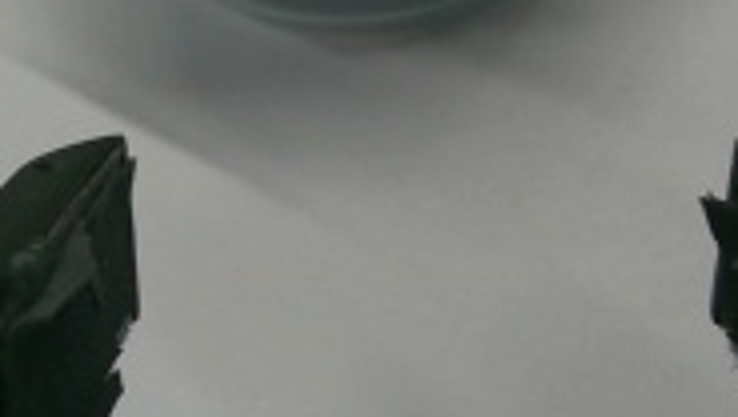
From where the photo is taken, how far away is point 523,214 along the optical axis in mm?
182

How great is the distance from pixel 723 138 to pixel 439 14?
0.068m

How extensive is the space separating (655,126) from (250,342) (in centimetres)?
9.6

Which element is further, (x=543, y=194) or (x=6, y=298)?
(x=543, y=194)

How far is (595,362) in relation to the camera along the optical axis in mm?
166

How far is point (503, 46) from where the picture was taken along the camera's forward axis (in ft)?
0.659

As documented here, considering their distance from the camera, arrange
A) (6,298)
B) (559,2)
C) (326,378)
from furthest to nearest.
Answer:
1. (559,2)
2. (326,378)
3. (6,298)

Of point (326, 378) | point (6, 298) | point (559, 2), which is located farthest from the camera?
point (559, 2)

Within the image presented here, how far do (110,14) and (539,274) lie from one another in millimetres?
132

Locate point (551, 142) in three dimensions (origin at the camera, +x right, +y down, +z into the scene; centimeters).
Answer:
(3.9, -1.5, 18.8)

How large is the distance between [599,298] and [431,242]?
0.115 ft

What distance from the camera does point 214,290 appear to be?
182 mm

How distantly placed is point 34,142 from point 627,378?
144mm

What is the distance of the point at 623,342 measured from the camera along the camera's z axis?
0.167 metres

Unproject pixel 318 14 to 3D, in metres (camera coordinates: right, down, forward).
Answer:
(-0.011, -0.044, 0.195)

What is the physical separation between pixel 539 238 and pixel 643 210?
2.2 centimetres

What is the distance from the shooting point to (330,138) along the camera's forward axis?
0.646ft

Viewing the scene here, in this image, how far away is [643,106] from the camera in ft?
0.622

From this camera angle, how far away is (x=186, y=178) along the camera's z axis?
7.75 inches

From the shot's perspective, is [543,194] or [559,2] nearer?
[543,194]

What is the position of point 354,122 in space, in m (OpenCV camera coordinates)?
(-0.003, -0.020, 0.198)

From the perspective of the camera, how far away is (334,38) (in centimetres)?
21.0

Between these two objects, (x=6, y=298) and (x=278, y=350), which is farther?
(x=278, y=350)
